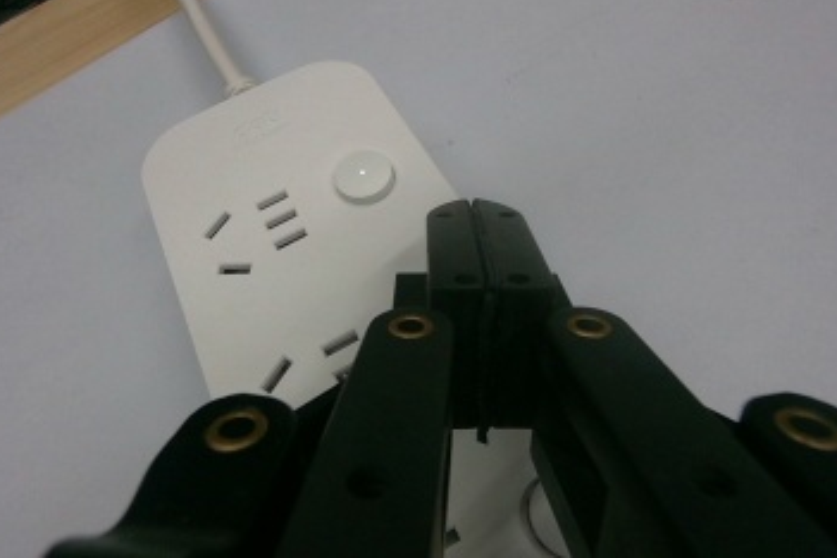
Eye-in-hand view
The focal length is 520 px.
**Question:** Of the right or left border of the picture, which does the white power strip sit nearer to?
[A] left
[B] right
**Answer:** A

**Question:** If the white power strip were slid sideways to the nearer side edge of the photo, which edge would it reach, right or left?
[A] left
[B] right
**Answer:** A

